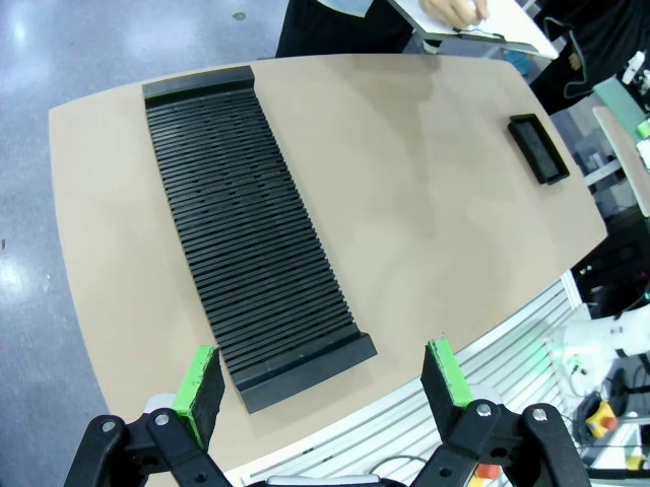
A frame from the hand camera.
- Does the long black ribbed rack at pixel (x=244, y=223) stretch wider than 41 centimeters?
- no
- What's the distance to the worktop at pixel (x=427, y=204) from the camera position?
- Roughly 62.3 centimeters from the viewpoint.
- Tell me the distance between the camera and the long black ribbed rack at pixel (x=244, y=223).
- The long black ribbed rack at pixel (x=244, y=223) sits about 47.8 centimeters away.
